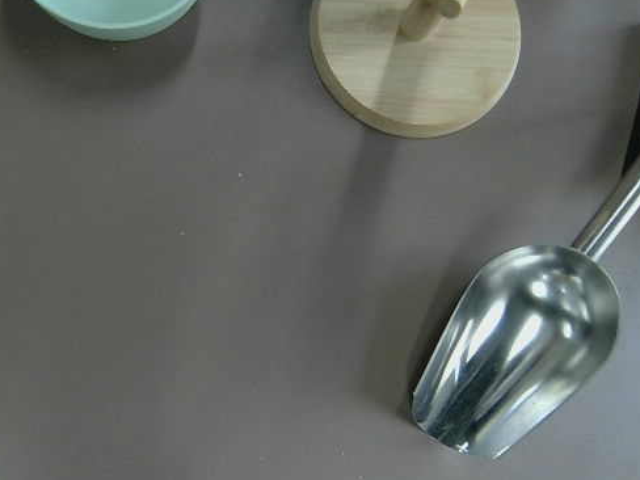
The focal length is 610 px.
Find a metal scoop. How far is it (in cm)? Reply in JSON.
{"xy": [531, 329], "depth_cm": 39.3}
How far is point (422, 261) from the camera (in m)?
0.417
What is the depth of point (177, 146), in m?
0.414
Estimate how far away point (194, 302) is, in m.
0.406
